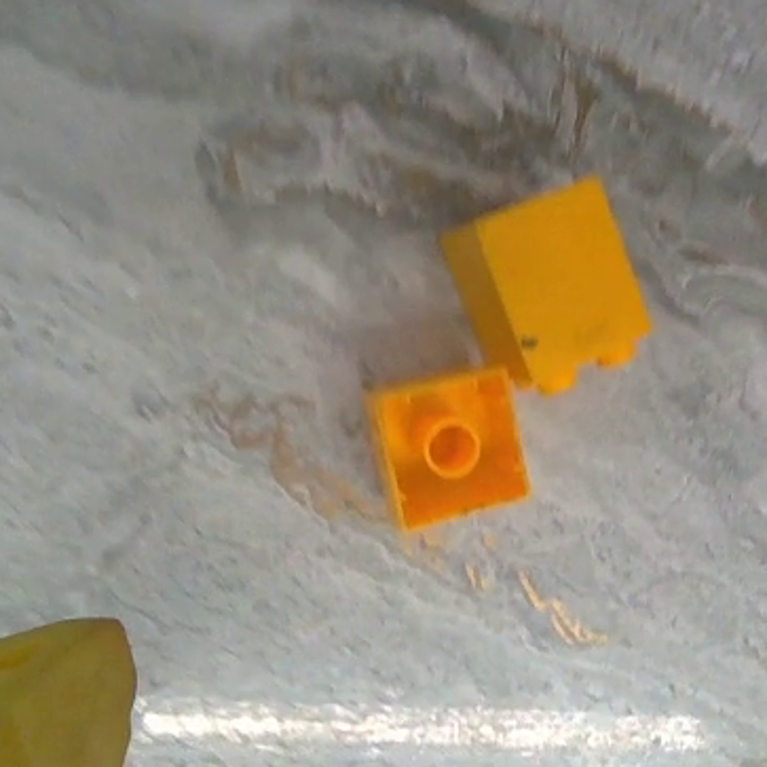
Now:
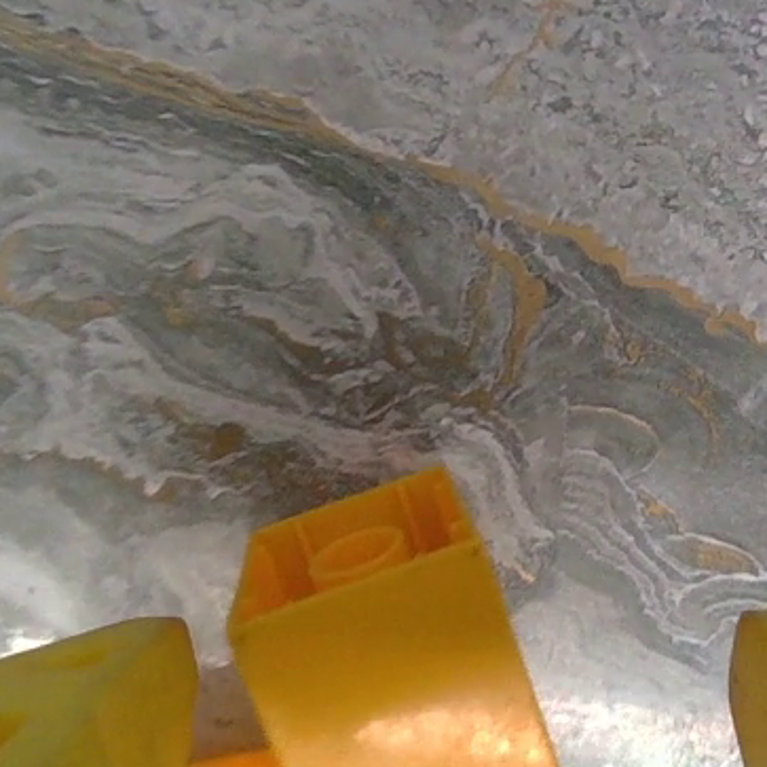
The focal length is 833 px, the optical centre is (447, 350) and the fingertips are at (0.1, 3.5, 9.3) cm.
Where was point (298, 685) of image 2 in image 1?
[513, 259]
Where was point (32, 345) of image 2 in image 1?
[311, 122]
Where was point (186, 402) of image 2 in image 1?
[398, 157]
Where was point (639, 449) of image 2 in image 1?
[653, 189]
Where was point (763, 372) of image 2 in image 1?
[717, 144]
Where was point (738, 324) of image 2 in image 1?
[701, 115]
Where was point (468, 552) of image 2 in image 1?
[597, 186]
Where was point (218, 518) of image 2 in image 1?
[418, 229]
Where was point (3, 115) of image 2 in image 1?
out of view
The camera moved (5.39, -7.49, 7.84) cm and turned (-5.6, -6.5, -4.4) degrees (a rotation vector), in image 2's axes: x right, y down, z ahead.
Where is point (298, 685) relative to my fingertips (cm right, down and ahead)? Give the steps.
In image 1: (513, 259)
Lens distortion: small
With the camera's turn undone = (513, 259) rotated by (5.6, 6.5, 4.4) degrees = (621, 183)
Disparity in y = 183 - 685 = -502 px
Pixels from centre = 183 - 350 = -167 px
Depth = (focal length * move down - pixels from centre * move ahead) / disparity = (833 * (-7.49) - (-167) * 7.84) / (-502) = (-6239.17 - (-1309.28)) / (-502) = -4929.89 / (-502) = 9.8 cm
Right of the camera = (x - centre x) * depth / focal length = (298 - 447) * 9.8 / 833 = -1.8 cm
Down from the camera = (y - centre y) * depth / focal length = (685 - 350) * 9.8 / 833 = 3.9 cm
From the fingertips = (right, down, depth) - fingertips = (-1.8, 3.9, 9.8) - (0.1, 3.5, 9.3) = (-1.9, 0.4, 0.5) cm
Between the fingers? yes
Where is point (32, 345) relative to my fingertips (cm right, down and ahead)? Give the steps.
In image 1: (311, 122)
Lens distortion: small
With the camera's turn undone = (311, 122) rotated by (5.6, 6.5, 4.4) degrees = (425, 28)
Disparity in x = 425 - 32 = 393 px
Pixels from centre = 425 - 447 = -22 px
Depth = (focal length * move right - pixels from centre * move ahead) / disparity = (833 * 5.39 - (-22) * 7.84) / 393 = (4489.87 - (-172.48)) / 393 = 4662.35 / 393 = 11.9 cm
Right of the camera = (x - centre x) * depth / focal length = (32 - 447) * 11.9 / 833 = -5.9 cm
Down from the camera = (y - centre y) * depth / focal length = (345 - 350) * 11.9 / 833 = -0.1 cm
From the fingertips = (right, down, depth) - fingertips = (-5.9, -0.1, 11.9) - (0.1, 3.5, 9.3) = (-6.0, -3.6, 2.6) cm
Between the fingers? no
